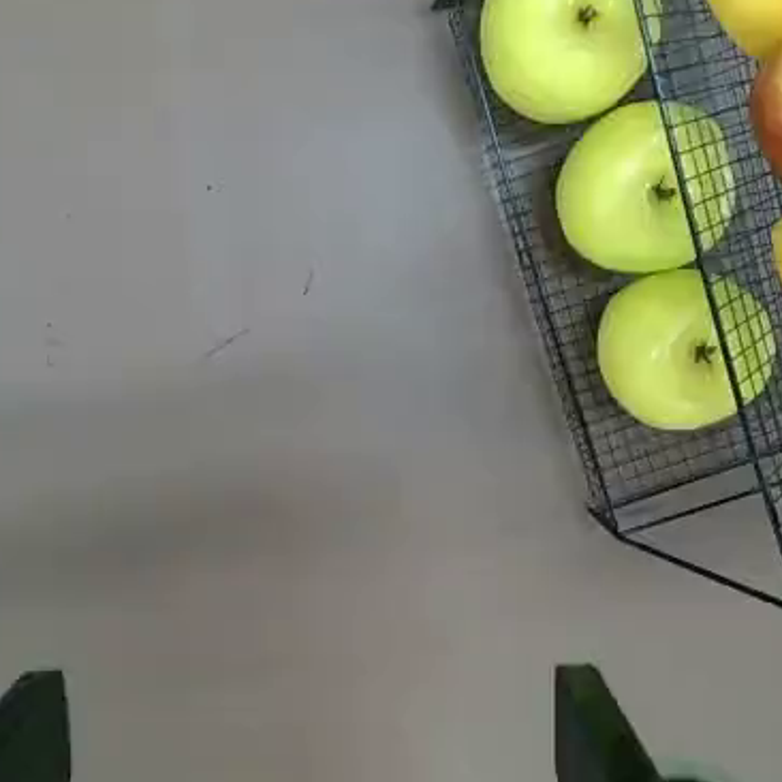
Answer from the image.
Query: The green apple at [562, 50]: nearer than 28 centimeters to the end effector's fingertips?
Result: Nope.
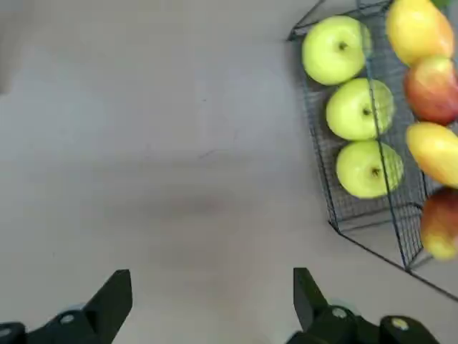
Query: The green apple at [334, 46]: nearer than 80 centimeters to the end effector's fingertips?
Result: Yep.
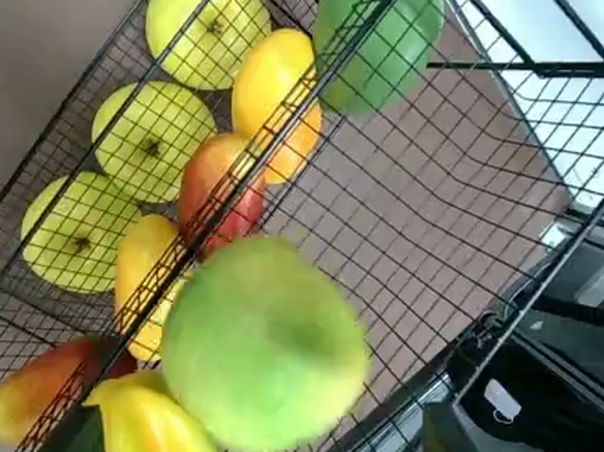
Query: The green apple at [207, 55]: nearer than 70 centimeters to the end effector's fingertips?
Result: Yep.
